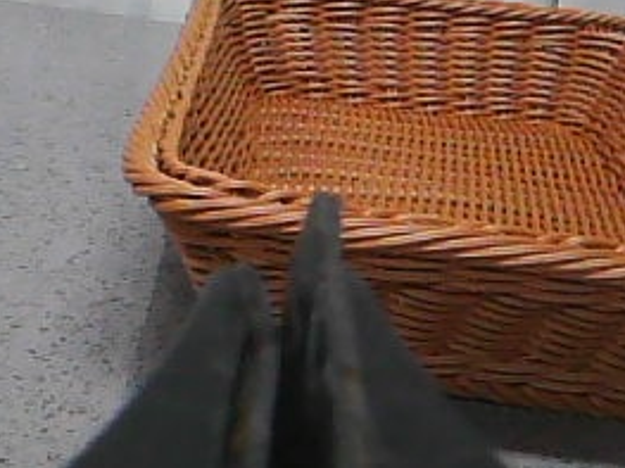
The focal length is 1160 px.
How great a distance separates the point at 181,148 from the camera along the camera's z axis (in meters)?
0.368

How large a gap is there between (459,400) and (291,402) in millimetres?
252

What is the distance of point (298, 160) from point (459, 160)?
7.8 centimetres

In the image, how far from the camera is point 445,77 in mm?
605

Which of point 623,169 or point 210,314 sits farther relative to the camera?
point 623,169

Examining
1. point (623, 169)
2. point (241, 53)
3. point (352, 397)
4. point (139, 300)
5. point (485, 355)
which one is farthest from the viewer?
point (241, 53)

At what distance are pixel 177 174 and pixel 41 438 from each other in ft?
0.250

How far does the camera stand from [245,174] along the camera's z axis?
47.9 centimetres

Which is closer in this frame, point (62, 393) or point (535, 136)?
point (62, 393)

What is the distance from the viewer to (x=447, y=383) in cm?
34.9

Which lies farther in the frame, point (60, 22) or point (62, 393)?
point (60, 22)

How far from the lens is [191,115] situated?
40.1 cm

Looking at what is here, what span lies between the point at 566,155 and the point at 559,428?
0.778 feet

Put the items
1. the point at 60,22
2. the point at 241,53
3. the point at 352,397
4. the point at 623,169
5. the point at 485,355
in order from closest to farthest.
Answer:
the point at 352,397, the point at 485,355, the point at 623,169, the point at 241,53, the point at 60,22

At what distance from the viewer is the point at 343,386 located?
0.094 m

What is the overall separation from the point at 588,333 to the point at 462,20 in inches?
12.12

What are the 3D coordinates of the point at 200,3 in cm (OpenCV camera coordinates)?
(-5.2, -10.7, 53.5)

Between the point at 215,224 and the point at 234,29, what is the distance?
28.7 centimetres

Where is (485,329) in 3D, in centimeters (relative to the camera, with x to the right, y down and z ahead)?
(4.8, 2.6, 32.7)

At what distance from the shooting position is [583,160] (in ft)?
1.837

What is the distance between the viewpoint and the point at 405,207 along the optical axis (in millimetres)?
467

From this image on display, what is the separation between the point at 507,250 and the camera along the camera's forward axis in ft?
0.987

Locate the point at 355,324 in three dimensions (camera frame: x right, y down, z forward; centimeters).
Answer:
(0.4, 0.8, 10.4)
